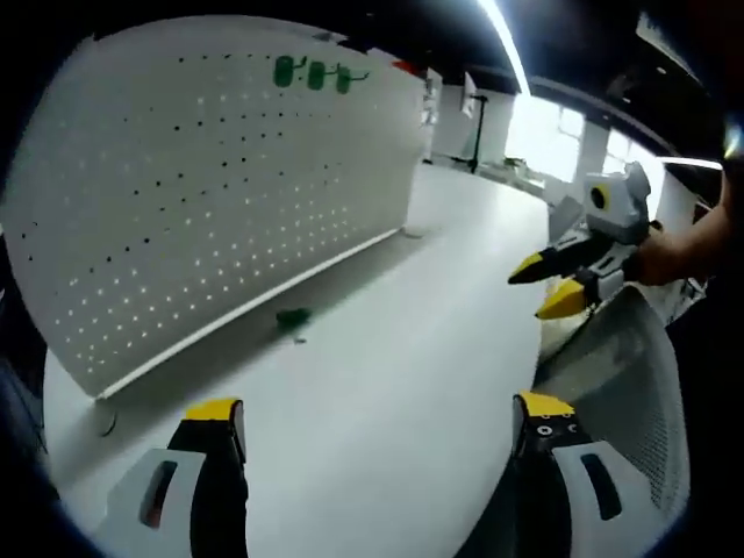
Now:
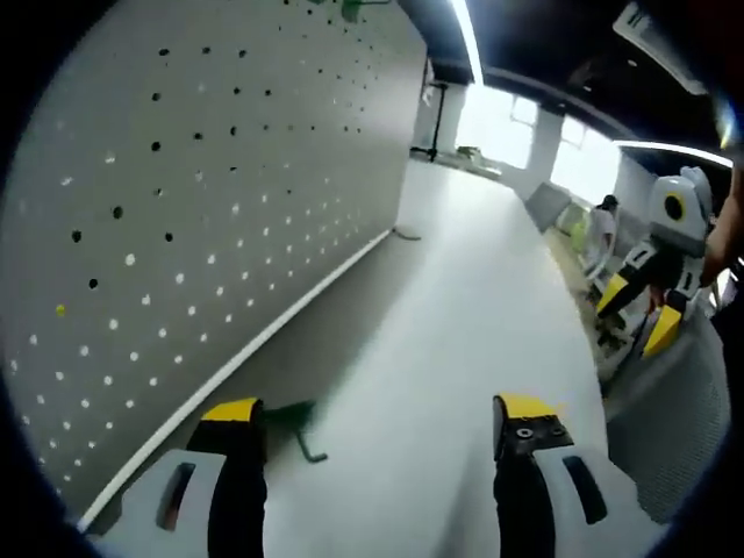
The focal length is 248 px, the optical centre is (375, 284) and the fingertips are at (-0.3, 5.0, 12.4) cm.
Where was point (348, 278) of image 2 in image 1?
[342, 266]
